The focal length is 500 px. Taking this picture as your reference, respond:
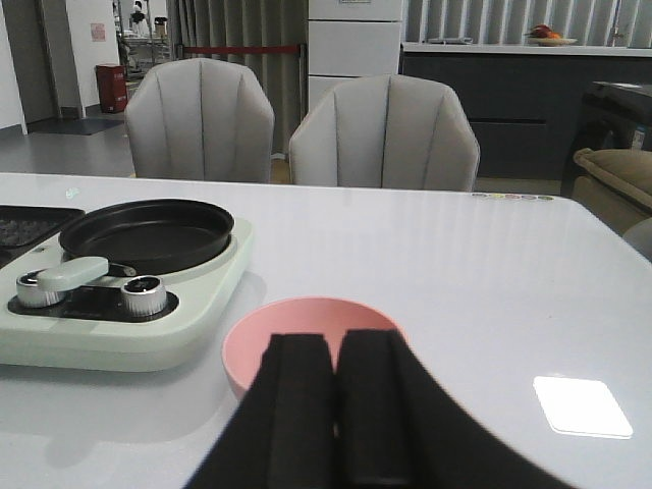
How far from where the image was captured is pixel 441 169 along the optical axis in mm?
1244

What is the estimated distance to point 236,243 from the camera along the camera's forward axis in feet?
1.676

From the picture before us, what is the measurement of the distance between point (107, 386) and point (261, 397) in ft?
1.182

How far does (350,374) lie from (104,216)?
50.5 centimetres

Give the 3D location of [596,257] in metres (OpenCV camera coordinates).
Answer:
(0.350, 0.031, 0.648)

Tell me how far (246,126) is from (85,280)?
4.587 feet

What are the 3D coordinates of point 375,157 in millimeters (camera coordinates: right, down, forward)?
(139, -201, 1336)

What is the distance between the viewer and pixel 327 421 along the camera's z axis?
0.082 meters

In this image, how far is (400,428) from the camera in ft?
0.268

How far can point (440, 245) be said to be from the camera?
2.214 feet

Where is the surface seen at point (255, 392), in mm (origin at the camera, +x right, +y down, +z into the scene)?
(-12, 28, 89)

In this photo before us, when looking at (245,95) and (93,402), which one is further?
(245,95)

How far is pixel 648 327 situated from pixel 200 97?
1.563m

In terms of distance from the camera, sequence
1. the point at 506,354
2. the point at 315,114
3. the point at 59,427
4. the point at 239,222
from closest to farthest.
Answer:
the point at 59,427, the point at 506,354, the point at 239,222, the point at 315,114

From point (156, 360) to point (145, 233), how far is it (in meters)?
0.208

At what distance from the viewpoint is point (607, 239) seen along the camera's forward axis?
0.699 meters

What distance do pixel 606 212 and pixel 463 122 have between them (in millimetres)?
526

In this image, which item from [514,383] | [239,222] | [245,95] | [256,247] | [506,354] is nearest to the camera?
[514,383]

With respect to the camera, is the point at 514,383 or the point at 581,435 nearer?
the point at 581,435

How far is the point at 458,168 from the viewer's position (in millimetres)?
1203

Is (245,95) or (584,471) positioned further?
(245,95)

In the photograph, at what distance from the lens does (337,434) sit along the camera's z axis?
8.6 cm

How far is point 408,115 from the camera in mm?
1297
